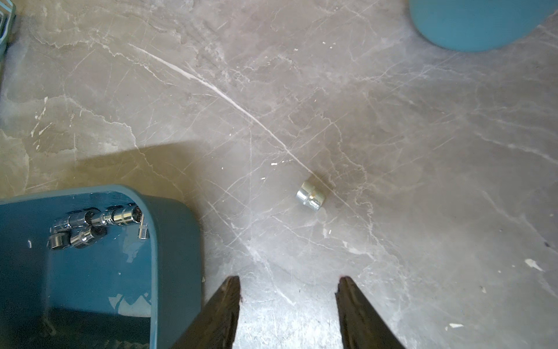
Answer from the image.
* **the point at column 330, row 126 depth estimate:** 19 centimetres
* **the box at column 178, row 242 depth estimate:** 17 centimetres
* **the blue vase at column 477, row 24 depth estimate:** 14 centimetres
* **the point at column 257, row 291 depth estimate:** 19 centimetres
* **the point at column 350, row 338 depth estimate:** 8 centimetres
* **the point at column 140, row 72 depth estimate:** 26 centimetres
